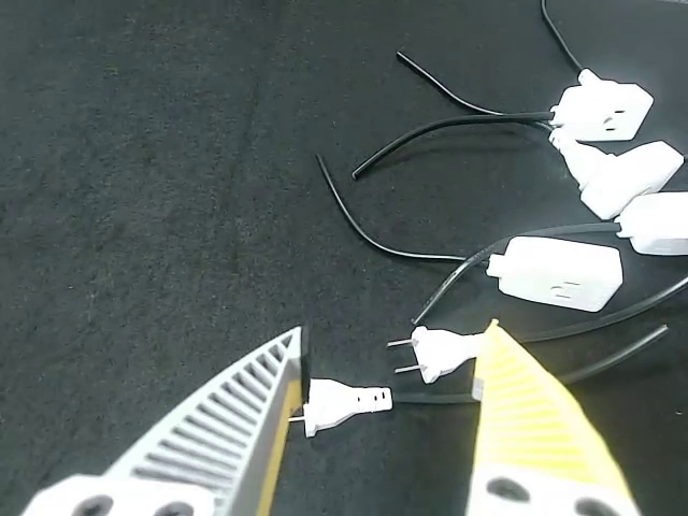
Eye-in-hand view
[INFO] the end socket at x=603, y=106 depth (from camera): 279 millimetres
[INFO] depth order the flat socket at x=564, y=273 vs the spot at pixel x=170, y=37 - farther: the spot at pixel x=170, y=37
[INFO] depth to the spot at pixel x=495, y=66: 331 millimetres
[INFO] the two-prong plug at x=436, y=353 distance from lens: 214 millimetres
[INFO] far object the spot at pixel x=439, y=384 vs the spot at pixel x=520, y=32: the spot at pixel x=520, y=32
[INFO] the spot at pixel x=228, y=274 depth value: 243 millimetres
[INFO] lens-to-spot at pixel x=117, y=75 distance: 314 millimetres
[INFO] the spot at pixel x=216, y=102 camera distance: 305 millimetres
